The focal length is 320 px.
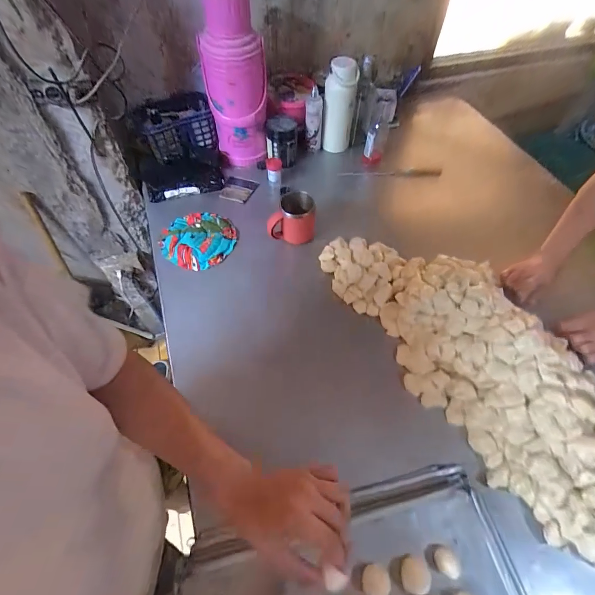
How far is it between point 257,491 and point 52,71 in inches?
34.95

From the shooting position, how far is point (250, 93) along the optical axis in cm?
87.9

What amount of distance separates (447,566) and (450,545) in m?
0.027

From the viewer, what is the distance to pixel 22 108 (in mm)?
718

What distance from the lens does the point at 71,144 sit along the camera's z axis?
0.821m

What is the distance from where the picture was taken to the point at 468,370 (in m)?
0.603

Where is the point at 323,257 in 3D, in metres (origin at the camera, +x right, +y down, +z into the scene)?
(0.062, -0.098, 0.787)

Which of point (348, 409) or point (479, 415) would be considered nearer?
point (479, 415)

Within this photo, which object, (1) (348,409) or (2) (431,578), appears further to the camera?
(1) (348,409)

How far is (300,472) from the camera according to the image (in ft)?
1.253

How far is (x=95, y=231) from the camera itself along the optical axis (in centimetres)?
103.1

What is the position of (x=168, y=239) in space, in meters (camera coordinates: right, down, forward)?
(-0.326, -0.147, 0.818)

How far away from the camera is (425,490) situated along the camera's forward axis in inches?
20.16

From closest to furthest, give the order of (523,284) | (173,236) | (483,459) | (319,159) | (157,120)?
(483,459)
(523,284)
(173,236)
(157,120)
(319,159)

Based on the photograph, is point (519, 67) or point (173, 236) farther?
point (519, 67)

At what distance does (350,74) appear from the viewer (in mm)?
897

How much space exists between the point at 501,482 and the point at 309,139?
98.5 centimetres

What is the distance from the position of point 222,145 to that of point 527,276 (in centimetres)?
90.4

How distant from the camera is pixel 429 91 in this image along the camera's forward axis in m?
1.357

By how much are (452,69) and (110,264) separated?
1.584m

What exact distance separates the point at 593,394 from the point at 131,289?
1.408 metres

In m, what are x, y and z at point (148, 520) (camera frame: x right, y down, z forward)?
(-0.213, 0.320, 0.463)

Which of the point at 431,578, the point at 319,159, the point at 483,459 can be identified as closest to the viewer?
the point at 431,578
